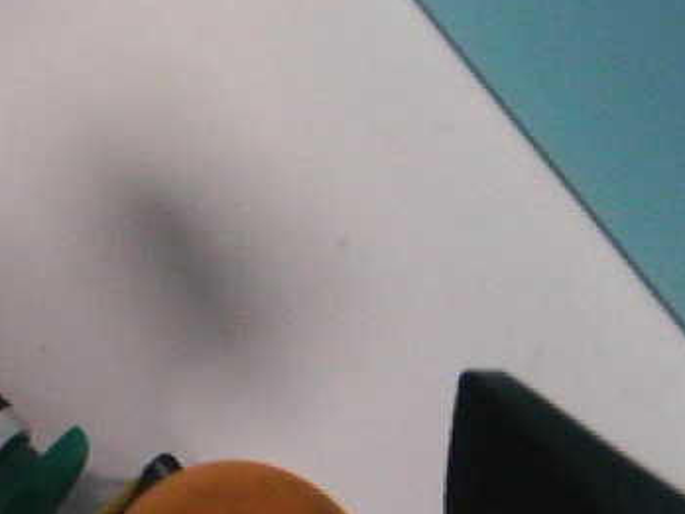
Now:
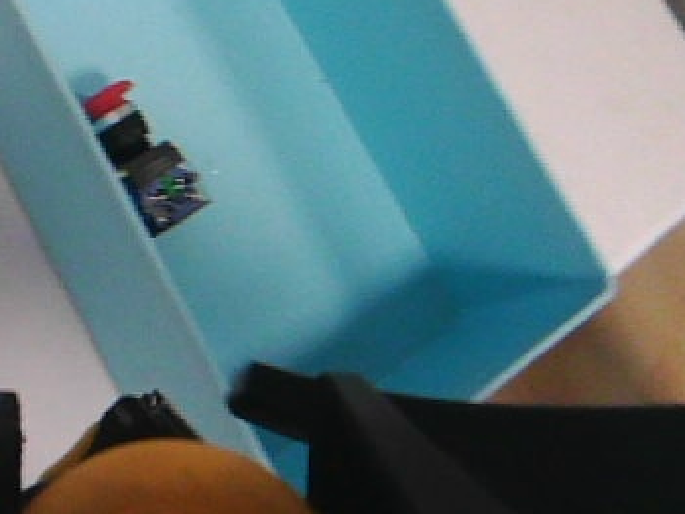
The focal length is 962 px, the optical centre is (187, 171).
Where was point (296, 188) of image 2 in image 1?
out of view
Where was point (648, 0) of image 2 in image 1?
out of view
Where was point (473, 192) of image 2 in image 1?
out of view
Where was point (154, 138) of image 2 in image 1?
out of view
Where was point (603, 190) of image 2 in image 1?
out of view
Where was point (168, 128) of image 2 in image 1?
out of view
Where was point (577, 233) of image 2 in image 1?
out of view
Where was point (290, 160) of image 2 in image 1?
out of view
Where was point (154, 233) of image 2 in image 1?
out of view
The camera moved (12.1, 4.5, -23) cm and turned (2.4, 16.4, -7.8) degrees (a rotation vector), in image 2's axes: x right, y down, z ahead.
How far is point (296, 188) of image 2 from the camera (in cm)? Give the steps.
Same point in image 1: out of view, so can't triangulate
Depth by eye ~ 56.6 cm
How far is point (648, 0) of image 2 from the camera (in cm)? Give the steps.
Same point in image 1: out of view, so can't triangulate
Depth by eye ~ 81.3 cm
